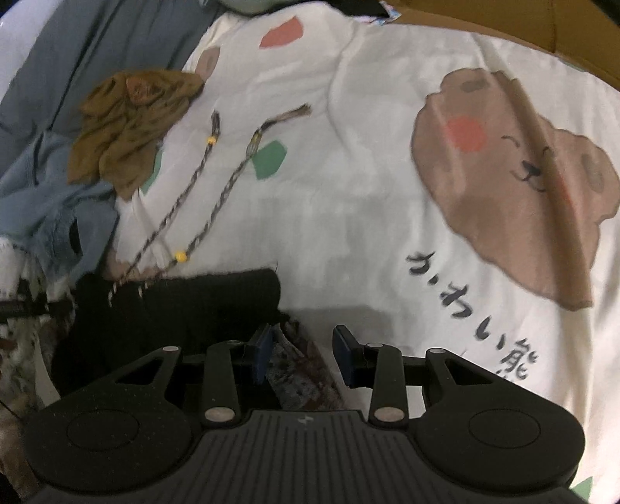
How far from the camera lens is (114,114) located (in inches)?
14.25

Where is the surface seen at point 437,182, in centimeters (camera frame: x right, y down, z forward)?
(9.5, -5.7, 19.0)

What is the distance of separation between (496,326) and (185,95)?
1.701ft

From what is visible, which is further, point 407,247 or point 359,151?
point 359,151

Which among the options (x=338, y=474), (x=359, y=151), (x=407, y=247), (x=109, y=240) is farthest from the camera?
(x=109, y=240)

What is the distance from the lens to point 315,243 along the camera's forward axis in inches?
8.31

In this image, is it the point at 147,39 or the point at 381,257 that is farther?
the point at 147,39

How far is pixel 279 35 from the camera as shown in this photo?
34.7cm

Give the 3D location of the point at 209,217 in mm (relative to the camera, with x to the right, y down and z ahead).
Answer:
(-98, -43, 274)

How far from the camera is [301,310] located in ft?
0.629

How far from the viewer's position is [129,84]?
1.277 ft

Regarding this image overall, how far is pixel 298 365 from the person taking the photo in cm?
17.2

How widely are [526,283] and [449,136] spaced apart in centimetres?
13.4

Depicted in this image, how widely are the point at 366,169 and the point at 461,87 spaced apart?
0.146 metres

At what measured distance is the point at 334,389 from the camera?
0.160 metres

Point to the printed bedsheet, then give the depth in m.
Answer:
[368, 202], 0.207 m

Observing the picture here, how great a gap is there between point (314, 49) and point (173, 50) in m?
0.335

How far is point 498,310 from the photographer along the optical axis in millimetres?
139
